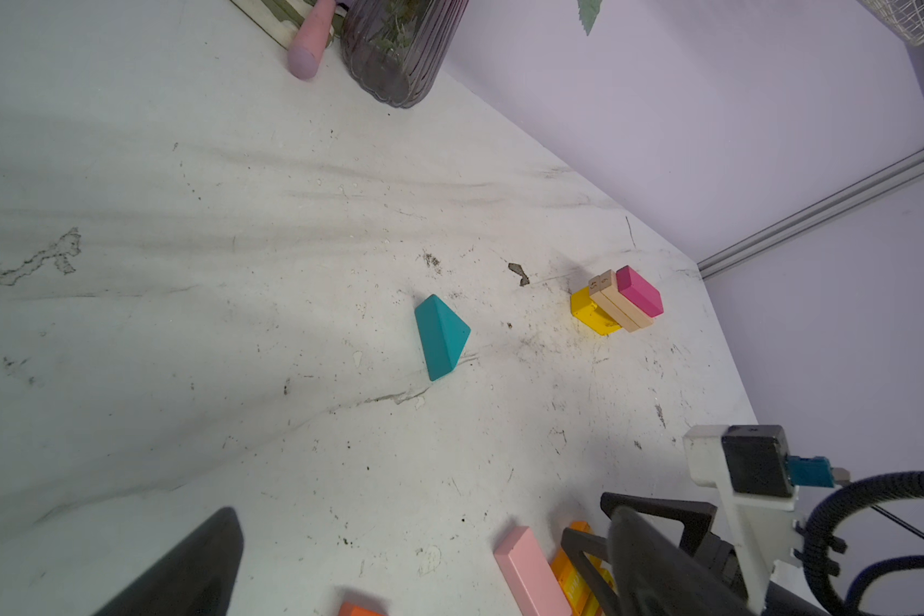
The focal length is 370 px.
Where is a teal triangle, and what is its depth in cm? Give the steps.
Position in the image: (443, 329)
Edge pixels: (436, 296), (453, 368)
Size in pixels = √((453 - 436)² + (368 - 296)²) = 74 px
Real size ≈ 5.4 cm
Depth = focal length × real size / size in pixels = 370 × 5.4 / 74 = 27.0 cm
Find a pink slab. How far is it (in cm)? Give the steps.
Position in the image: (530, 578)
Edge pixels: (514, 596), (554, 576)
Size in pixels = √((554 - 514)² + (596 - 576)²) = 45 px
Real size ≈ 3.2 cm
Depth = focal length × real size / size in pixels = 370 × 3.2 / 45 = 26.3 cm
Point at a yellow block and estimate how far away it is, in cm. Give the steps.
Position in the image: (588, 313)
Edge pixels: (574, 293), (607, 334)
Size in pixels = √((607 - 574)² + (334 - 293)²) = 53 px
Real size ≈ 6.4 cm
Depth = focal length × real size / size in pixels = 370 × 6.4 / 53 = 44.7 cm
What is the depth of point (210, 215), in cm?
24.0
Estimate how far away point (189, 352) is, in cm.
20.3
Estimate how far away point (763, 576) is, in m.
0.213
